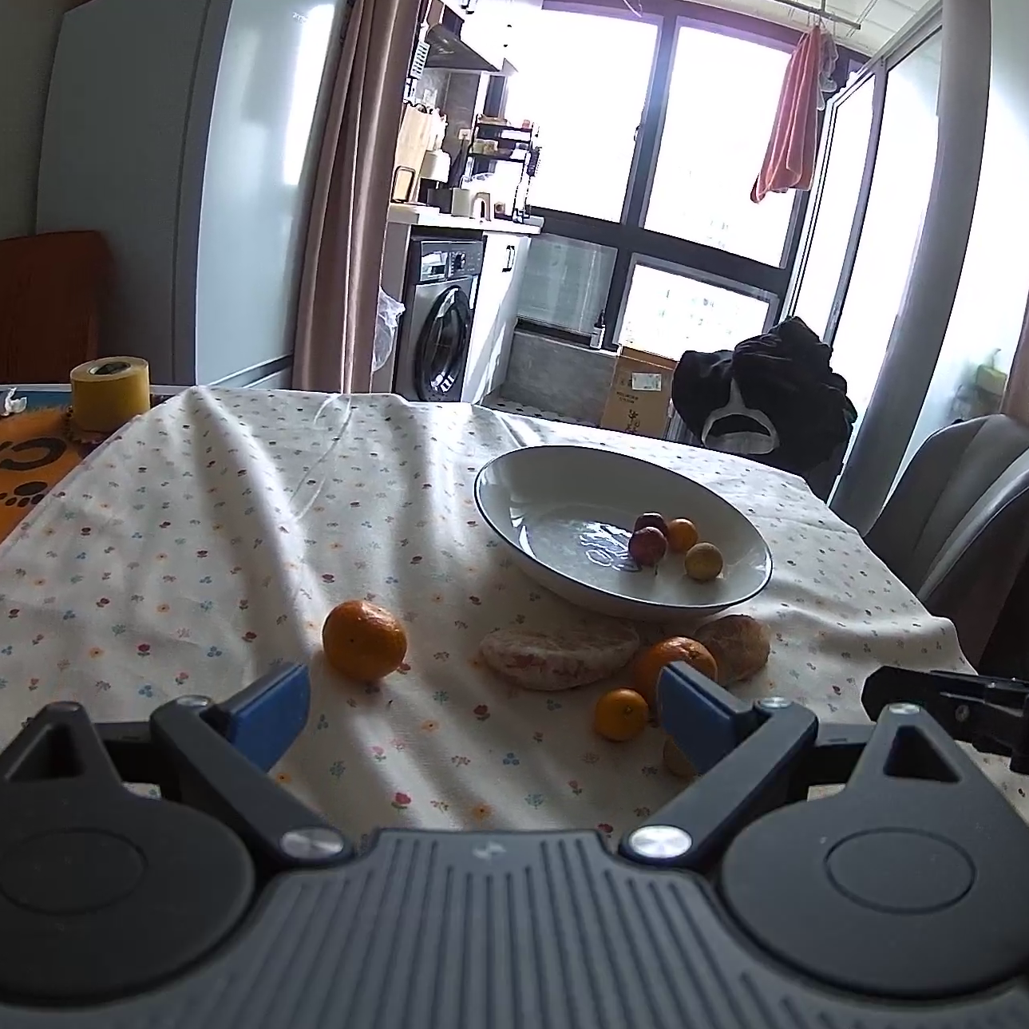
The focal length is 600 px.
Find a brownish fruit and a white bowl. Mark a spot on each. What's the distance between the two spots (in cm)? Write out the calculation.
Brownish fruit: at (646, 548), depth ≈ 38.9 cm
White bowl: at (566, 508), depth ≈ 43.9 cm
Difference in the image plane ≈ 5.5 cm
Depth difference = 43.9 − 38.9 = 5.0 cm
Total distance = √(difference in the image plane² + depth difference²) = √(5.5² + 5.0²) = 7.4 cm
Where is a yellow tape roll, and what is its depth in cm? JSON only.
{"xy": [109, 389], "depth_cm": 44.2}
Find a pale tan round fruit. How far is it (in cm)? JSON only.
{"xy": [703, 562], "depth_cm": 38.4}
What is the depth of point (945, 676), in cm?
15.2
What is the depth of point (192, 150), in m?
0.753
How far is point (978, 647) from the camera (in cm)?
100.3
